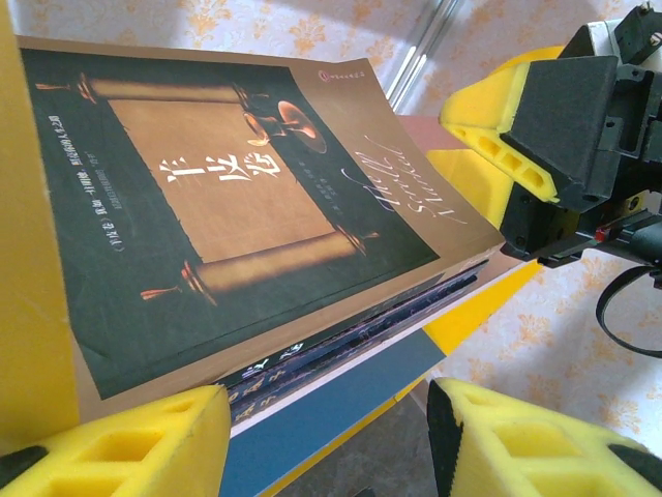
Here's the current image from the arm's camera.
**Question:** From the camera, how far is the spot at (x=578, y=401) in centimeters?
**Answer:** 57.5

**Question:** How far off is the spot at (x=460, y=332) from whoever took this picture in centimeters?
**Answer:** 56.7

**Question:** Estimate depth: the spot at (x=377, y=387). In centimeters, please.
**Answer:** 50.1

